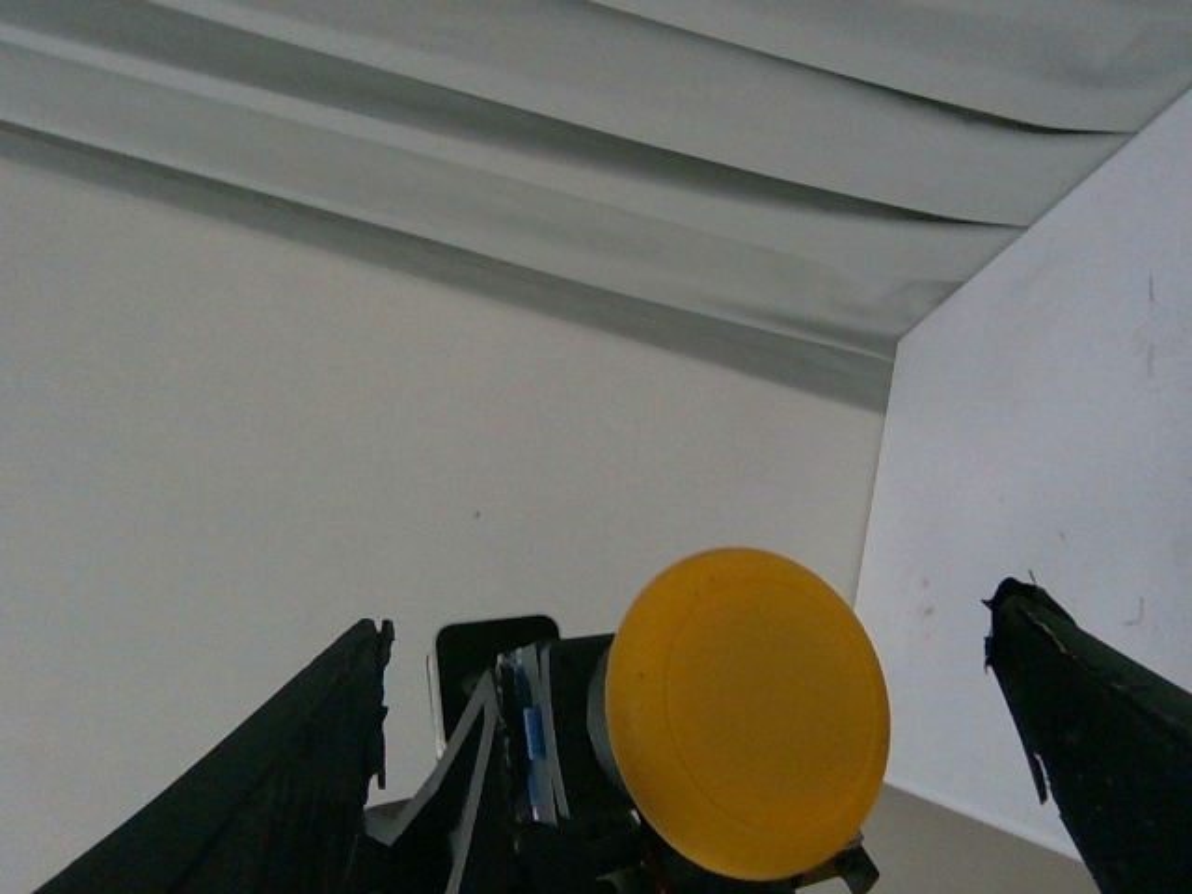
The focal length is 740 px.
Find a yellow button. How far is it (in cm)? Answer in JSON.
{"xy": [747, 706], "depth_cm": 8.0}
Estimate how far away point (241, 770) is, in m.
0.07
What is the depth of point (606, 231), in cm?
78.6
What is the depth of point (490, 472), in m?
0.84
